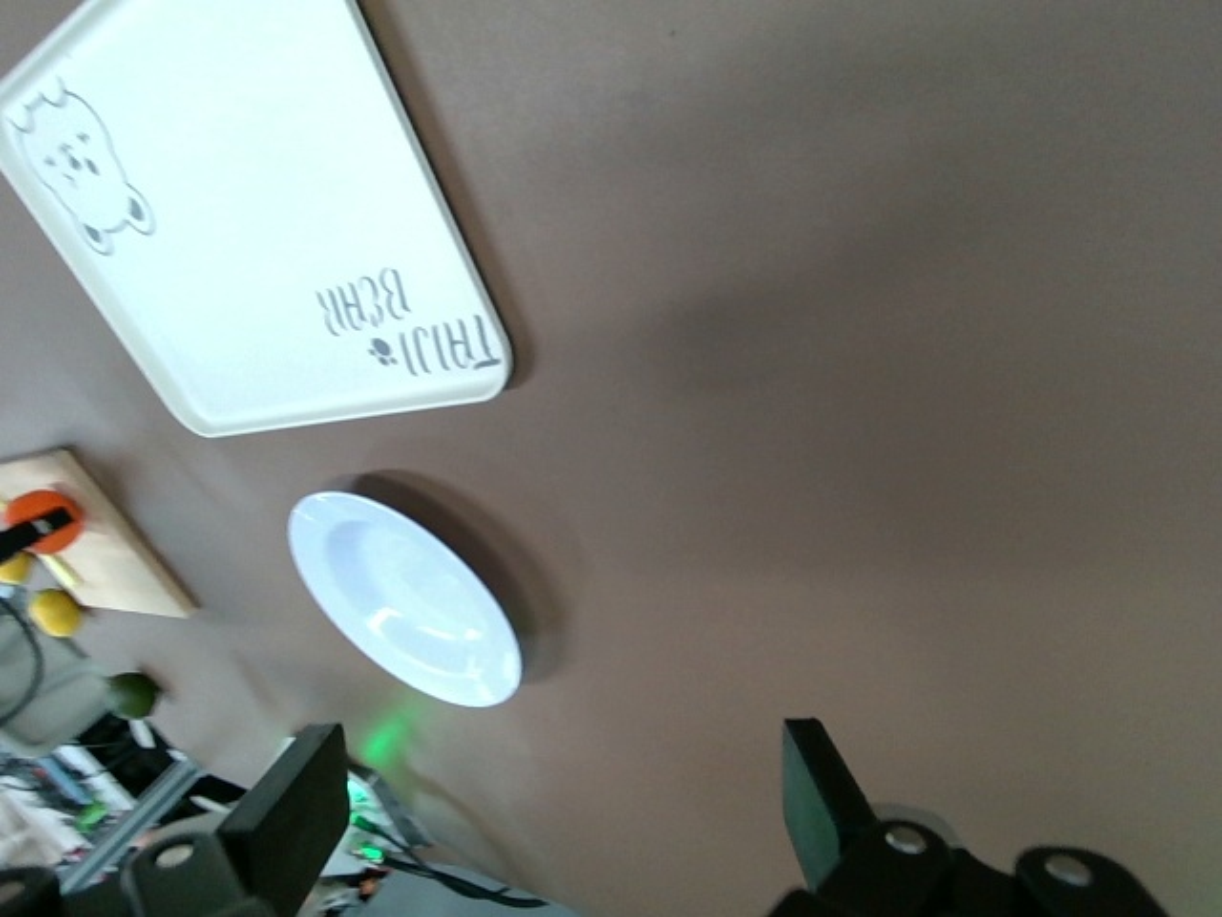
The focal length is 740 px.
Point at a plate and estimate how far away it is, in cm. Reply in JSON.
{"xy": [388, 583], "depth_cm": 61.9}
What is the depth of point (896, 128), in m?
0.266
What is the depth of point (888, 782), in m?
0.473
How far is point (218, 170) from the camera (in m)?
0.440
